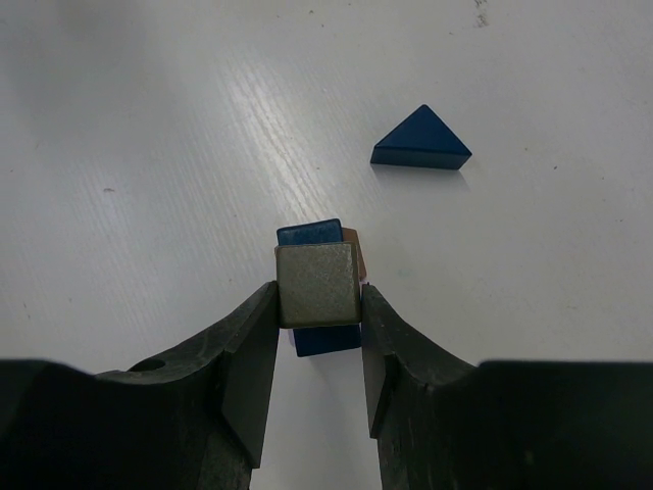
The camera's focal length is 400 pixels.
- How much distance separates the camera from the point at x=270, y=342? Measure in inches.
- 5 in.
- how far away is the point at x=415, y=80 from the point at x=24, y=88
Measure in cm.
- 26 cm.
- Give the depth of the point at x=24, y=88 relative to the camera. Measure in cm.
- 27 cm.
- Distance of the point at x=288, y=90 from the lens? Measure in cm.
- 26 cm.
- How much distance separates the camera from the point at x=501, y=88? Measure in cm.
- 26 cm.
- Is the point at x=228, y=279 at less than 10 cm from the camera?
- No.
